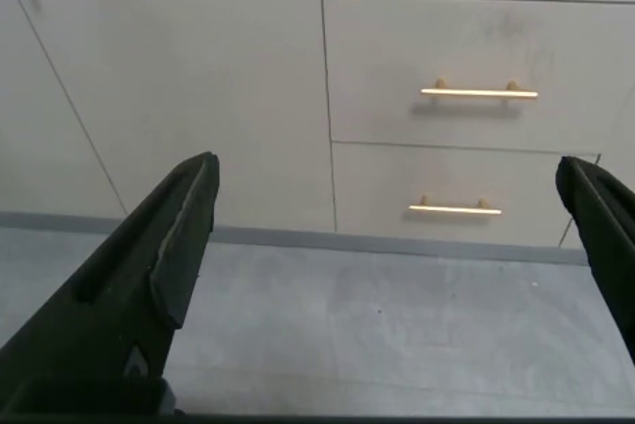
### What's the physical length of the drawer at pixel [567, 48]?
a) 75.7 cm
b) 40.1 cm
b)

